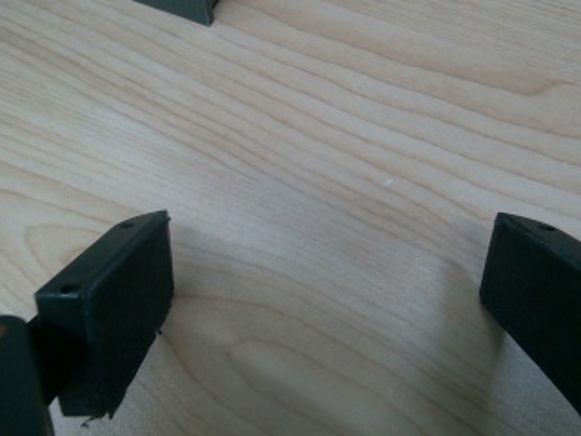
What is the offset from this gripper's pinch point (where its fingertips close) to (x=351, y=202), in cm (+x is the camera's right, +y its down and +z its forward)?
(1.0, -1.3, 0.3)

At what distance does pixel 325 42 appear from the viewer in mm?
147

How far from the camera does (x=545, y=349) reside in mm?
72

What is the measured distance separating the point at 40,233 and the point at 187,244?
43 mm

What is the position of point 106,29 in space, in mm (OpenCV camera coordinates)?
(-72, -73, 152)

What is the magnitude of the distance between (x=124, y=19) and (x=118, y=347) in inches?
5.45

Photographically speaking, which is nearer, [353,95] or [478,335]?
[478,335]

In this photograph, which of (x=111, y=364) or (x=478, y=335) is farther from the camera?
(x=478, y=335)

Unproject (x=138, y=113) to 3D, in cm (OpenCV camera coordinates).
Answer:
(-5.1, -3.5, 13.2)

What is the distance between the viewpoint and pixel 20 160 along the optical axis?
12.3cm

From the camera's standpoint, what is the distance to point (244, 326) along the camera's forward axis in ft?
0.326

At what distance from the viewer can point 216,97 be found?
13.5 cm

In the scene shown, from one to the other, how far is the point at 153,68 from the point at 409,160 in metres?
0.096

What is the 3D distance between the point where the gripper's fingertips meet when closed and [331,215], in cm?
1.0

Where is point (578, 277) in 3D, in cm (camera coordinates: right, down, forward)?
(4.8, 1.0, 6.5)

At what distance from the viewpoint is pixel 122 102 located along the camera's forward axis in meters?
0.134

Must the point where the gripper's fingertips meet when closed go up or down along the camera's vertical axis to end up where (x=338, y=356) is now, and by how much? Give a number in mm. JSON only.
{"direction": "down", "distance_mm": 25}

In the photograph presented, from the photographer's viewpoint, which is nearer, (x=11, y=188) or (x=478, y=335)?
(x=478, y=335)

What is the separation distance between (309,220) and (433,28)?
0.317ft

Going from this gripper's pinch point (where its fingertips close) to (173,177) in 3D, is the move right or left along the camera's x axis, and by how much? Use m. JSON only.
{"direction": "left", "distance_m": 0.044}

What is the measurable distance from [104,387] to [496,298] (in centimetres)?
8.0

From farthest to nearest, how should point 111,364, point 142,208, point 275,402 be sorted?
point 142,208, point 275,402, point 111,364

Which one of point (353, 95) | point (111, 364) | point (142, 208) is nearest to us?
point (111, 364)

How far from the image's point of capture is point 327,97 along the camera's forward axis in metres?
0.135

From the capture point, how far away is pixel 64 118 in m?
0.131

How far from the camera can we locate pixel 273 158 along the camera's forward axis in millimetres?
123
